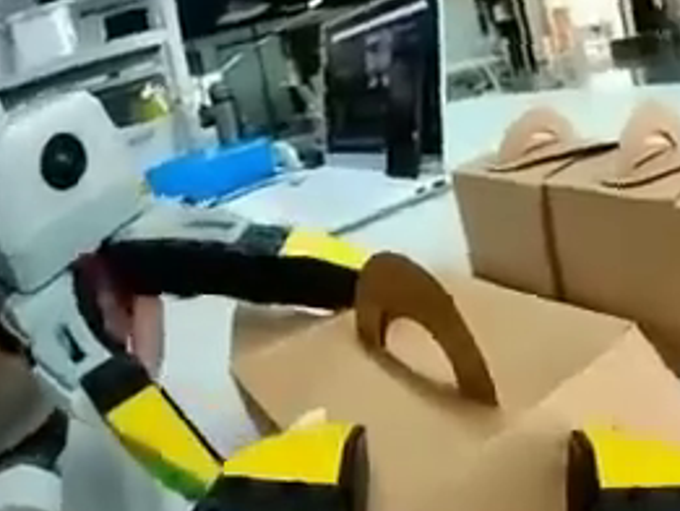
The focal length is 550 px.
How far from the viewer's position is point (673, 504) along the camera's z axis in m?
0.072

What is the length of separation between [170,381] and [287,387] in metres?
0.242

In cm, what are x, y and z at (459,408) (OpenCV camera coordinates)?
(2.8, 3.8, 12.8)

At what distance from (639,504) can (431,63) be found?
61.9 cm

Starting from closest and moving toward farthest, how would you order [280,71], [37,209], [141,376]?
[141,376] < [37,209] < [280,71]

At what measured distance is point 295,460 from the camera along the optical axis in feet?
0.334

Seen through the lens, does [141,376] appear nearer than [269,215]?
Yes

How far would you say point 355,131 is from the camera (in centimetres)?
81.9

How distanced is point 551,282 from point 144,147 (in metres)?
2.012

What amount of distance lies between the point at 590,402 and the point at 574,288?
202 millimetres

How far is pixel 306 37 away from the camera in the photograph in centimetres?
549.9

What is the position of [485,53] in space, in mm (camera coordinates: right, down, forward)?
(1415, -2006, 5053)

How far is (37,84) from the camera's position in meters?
1.939

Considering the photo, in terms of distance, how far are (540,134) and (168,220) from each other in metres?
0.251

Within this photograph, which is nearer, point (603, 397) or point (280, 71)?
point (603, 397)

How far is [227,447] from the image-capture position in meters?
0.283

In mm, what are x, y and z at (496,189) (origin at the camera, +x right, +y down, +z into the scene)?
(99, -42, 339)

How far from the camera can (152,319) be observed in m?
0.248

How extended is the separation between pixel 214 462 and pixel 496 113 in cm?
111.3

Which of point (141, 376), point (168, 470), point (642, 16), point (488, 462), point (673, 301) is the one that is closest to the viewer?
point (488, 462)

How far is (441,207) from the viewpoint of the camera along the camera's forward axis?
1.944 feet

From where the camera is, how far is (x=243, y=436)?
0.290 metres

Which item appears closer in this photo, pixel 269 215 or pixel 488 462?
pixel 488 462
